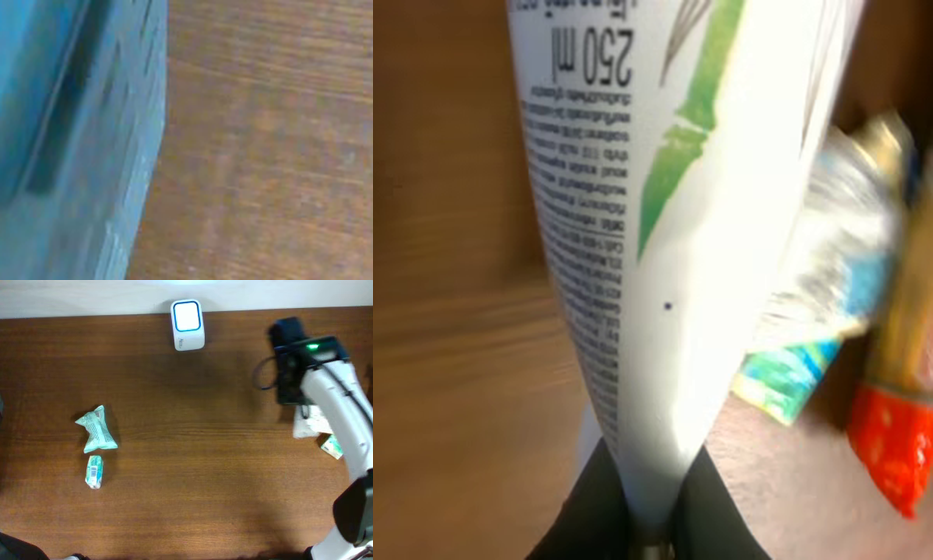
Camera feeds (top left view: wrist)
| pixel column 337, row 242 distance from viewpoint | 32.1cm |
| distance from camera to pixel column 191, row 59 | 36.2cm |
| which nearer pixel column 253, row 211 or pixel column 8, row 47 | pixel column 8, row 47 |
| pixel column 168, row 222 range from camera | 33.2cm |
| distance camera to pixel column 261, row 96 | 35.1cm |
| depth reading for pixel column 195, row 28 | 36.9cm |
